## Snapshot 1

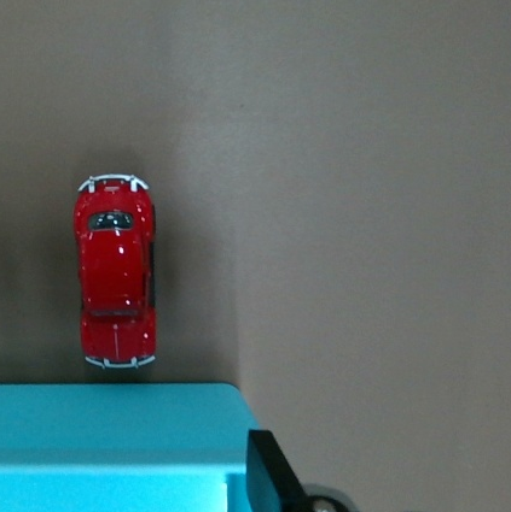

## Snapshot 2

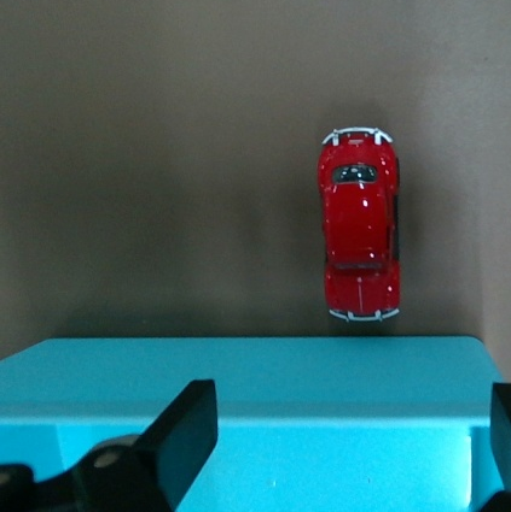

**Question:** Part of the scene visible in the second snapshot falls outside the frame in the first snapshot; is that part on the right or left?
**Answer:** Left

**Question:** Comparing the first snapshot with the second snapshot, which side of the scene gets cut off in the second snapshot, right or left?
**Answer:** Right

